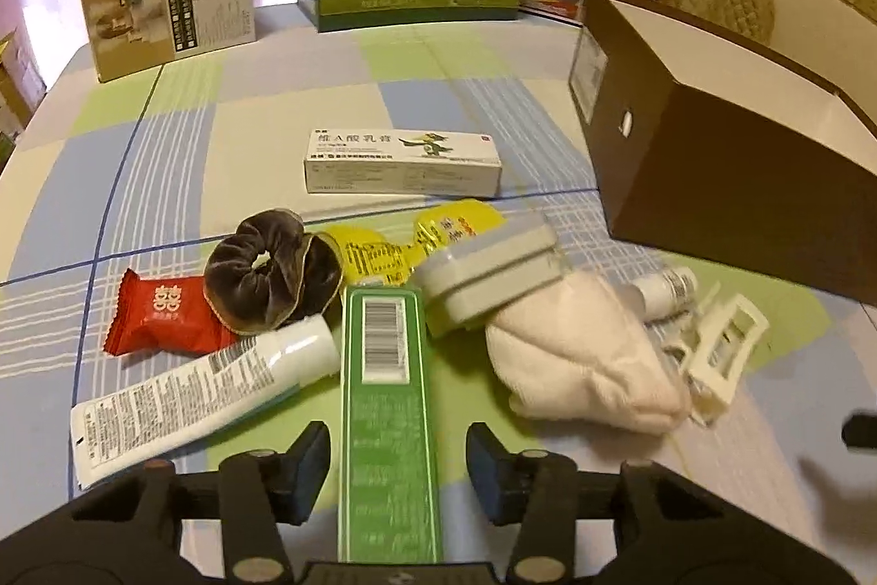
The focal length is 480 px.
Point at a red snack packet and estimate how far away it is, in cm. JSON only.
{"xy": [160, 314], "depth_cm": 21.4}
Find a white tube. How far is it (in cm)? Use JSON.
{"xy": [178, 407], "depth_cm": 19.9}
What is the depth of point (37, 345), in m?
0.220
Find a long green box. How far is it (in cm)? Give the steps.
Position in the image: (389, 476)
Edges: (342, 425), (431, 425)
Apparent size = 431 - 342 = 89 px
Real size ≈ 2.7 cm
Depth = focal length · real size / apparent size = 480 · 2.7 / 89 = 14.6 cm
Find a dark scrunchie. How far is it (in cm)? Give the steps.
Position in the image: (296, 282)
Edges: (221, 322), (316, 236)
Apparent size = √((316 - 221)² + (322 - 236)²) = 128 px
Real size ≈ 6.1 cm
Depth = focal length · real size / apparent size = 480 · 6.1 / 128 = 22.9 cm
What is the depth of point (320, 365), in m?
0.206
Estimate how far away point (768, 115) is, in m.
0.399
